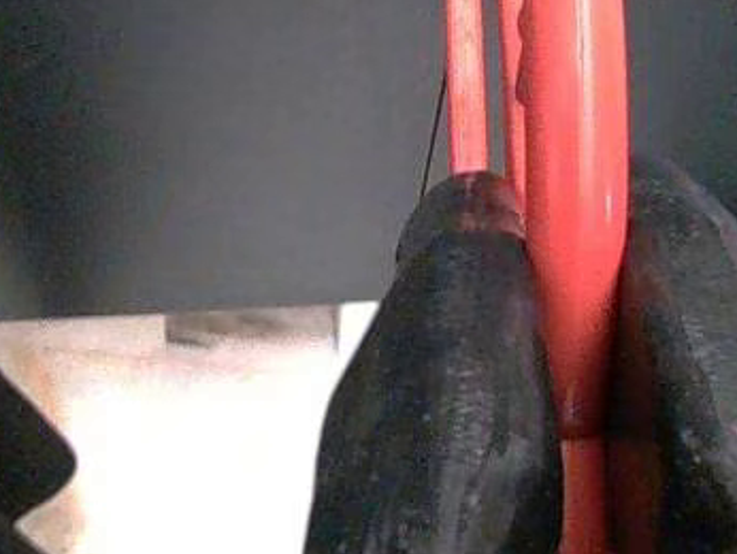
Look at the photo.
i need the depth for pixel [331, 60]
Roughly is fine. 490 millimetres.
i need the depth for pixel [450, 275]
Roughly is fine. 71 millimetres.
i need the depth for pixel [407, 348]
Roughly is fine. 65 millimetres.
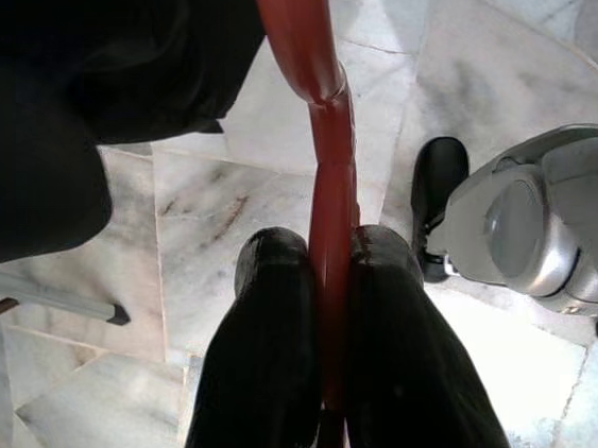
i need the depth for pixel [252, 152]
Roughly is fine. 638 millimetres.
i need the depth for pixel [308, 263]
Roughly is fine. 78 millimetres.
i need the depth for pixel [544, 278]
Roughly is fine. 228 millimetres.
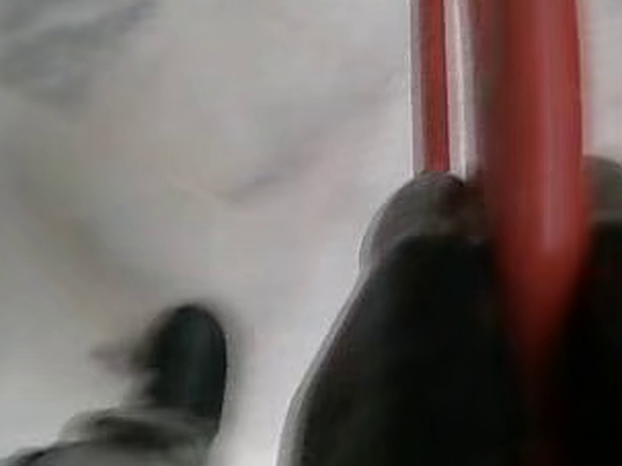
i need the depth for pixel [579, 165]
Roughly is fine. 68 millimetres.
i need the depth for pixel [274, 79]
Roughly is fine. 679 millimetres.
i need the depth for pixel [54, 15]
Roughly is fine. 674 millimetres.
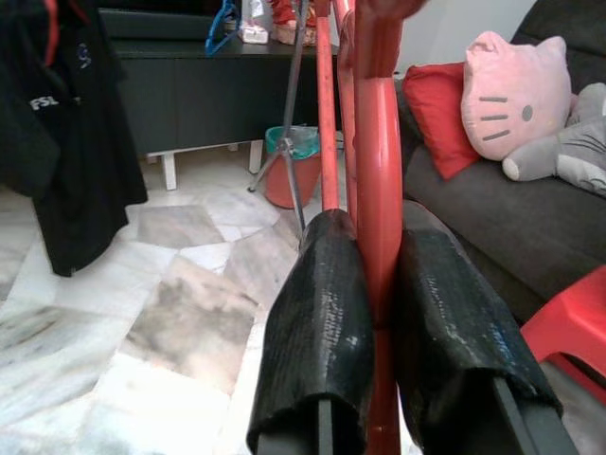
i need the depth for pixel [263, 243]
Roughly is fine. 1391 millimetres.
i need the depth for pixel [407, 230]
Roughly is fine. 75 millimetres.
i need the depth for pixel [507, 161]
Roughly is fine. 1074 millimetres.
